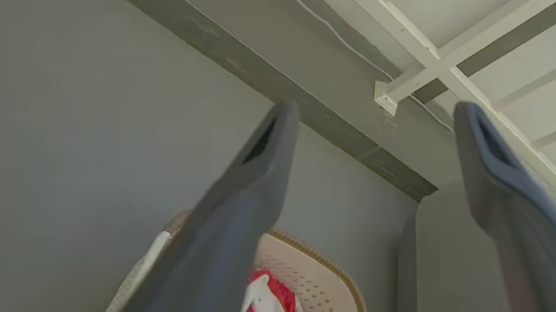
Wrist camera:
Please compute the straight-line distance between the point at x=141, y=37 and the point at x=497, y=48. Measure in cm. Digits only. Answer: 82.8
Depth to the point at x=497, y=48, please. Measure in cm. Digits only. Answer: 90.8
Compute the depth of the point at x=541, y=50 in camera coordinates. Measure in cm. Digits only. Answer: 91.2
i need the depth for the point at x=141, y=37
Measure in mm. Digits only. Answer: 664
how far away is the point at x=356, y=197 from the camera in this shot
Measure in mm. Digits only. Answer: 821
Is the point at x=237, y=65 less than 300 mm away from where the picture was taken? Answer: No.
